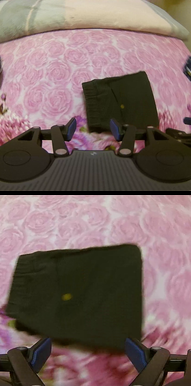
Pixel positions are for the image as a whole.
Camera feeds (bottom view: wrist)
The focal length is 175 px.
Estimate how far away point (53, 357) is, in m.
0.359
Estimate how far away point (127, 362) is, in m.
0.348
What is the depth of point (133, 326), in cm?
33.5
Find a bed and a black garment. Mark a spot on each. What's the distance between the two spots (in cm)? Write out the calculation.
Bed: at (180, 267), depth ≈ 43.8 cm
Black garment: at (82, 297), depth ≈ 34.3 cm
Offset across the image ≈ 28.4 cm
Depth offset = 43.8 - 34.3 = 9.5 cm
Total distance = √(offset across the image² + depth offset²) = √(28.4² + 9.5²) = 29.9 cm
